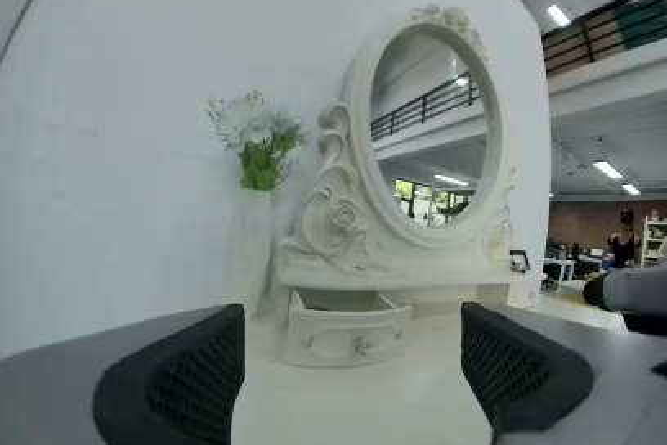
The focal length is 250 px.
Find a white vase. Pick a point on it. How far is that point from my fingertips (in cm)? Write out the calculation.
Where the fingertips would meet: at (373, 301), depth ≈ 11.0 cm
White vase: at (252, 223), depth ≈ 35.6 cm
Ahead = object depth - fingertip depth = 35.6 - 11.0 = 24.6 cm
Right of the fingertips ≈ -16.5 cm
Down from the fingertips ≈ 0.0 cm
Straight-line distance = √(ahead² + right² + down²) = √(24.6² + (-16.5)² + 0.0²) = 29.6 cm
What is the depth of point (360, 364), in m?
0.280
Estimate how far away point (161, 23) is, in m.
0.397
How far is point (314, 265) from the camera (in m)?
0.405
